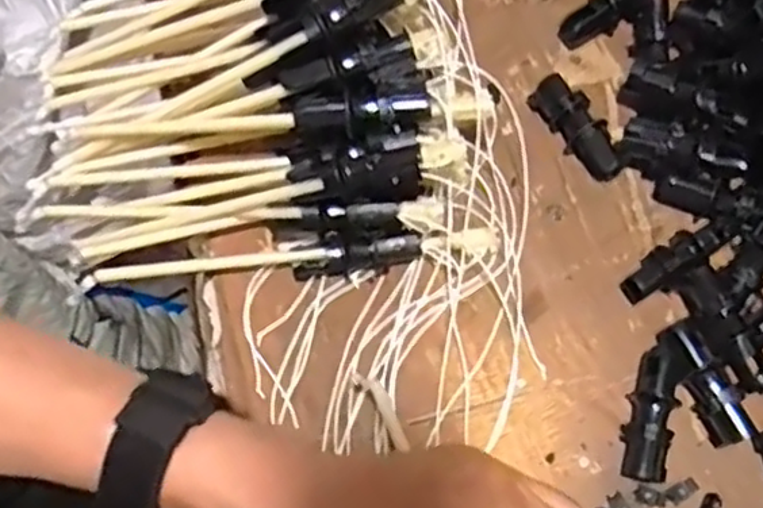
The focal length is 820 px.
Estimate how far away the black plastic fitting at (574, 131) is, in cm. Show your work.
Edge pixels: (540, 81), (618, 175)
True size: about 6.7 cm
Size in the image = sqrt((618 - 540)^2 + (175 - 81)^2) = 122 px
Distance from the camera = focal length * true size / size in the image = 820 * 6.7 / 122 = 45.0 cm
